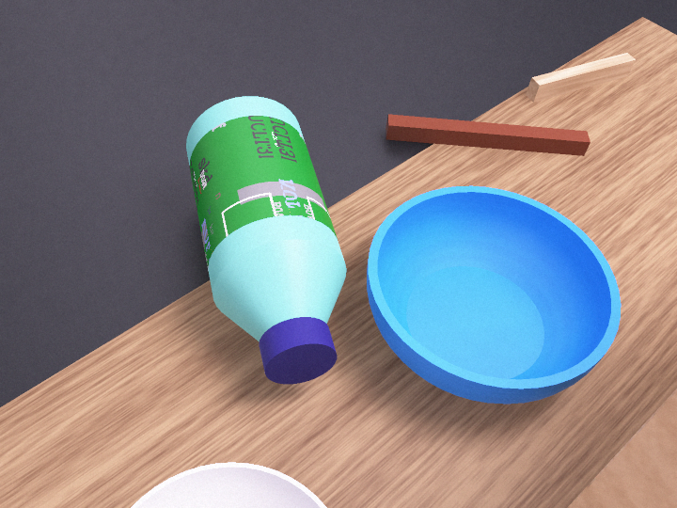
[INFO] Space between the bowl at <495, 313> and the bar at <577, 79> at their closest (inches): 5.3
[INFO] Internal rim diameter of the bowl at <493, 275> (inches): 4.1
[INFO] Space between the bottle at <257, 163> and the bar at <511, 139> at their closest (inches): 2.6
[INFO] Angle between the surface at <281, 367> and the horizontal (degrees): 90
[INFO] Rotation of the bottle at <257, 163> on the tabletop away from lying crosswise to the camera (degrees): 75
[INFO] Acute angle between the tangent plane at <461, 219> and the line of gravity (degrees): 22
